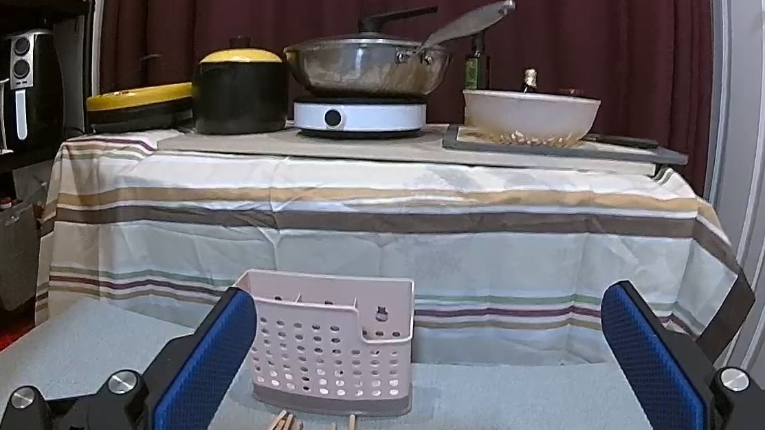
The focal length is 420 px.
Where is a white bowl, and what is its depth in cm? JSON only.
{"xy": [506, 117], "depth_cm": 63.6}
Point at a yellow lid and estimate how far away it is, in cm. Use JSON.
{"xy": [182, 88], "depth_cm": 81.8}
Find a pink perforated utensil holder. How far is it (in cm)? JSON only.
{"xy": [330, 346], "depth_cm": 39.1}
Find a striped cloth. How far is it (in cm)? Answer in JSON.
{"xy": [511, 256], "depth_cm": 57.4}
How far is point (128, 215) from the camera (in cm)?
62.2
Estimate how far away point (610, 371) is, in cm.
48.0
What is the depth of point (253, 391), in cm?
41.9
